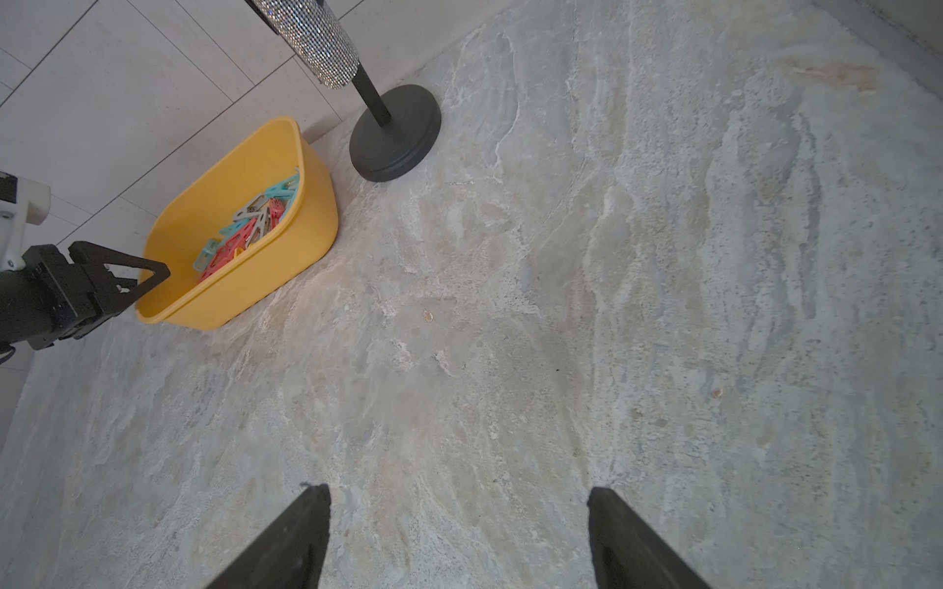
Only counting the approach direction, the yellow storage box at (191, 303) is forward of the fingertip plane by 9.8 inches.
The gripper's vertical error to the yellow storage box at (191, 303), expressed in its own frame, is 2.3 inches down.
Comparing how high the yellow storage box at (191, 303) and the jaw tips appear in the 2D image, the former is higher.
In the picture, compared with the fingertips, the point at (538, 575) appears lower.
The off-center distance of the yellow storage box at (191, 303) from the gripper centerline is 11.1 inches to the left.
